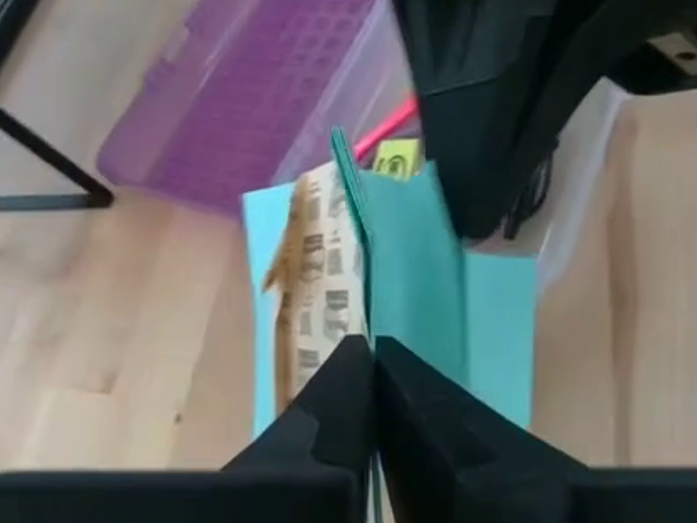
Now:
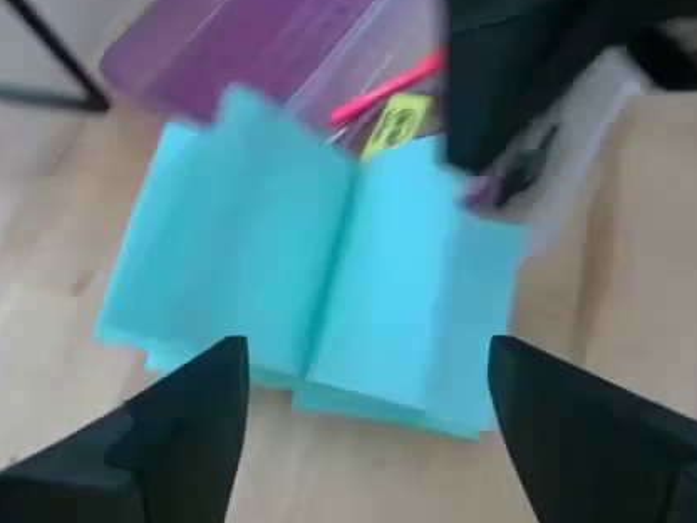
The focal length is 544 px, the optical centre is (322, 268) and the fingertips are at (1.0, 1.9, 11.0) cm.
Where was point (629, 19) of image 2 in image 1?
[608, 53]
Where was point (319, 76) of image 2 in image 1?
[302, 141]
